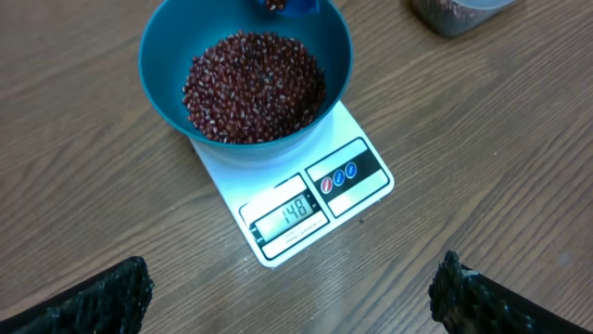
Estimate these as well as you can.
Operator: For alignment with the bright blue bowl at (x=190, y=23), would you move the gripper left or right?
A: left B: right
Robot: A: left
Operator: What depth would a depth sensor at the camera report for the display?
A: 18.5 cm B: 28.2 cm C: 7.9 cm D: 12.1 cm
Robot: B: 28.2 cm
Operator: Gripper aimed at the display, within 5 cm?
A: Yes B: No
Robot: B: No
Operator: you're the gripper. is the white kitchen scale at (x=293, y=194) less than 10 cm from your fingertips?
A: Yes B: No
Robot: B: No
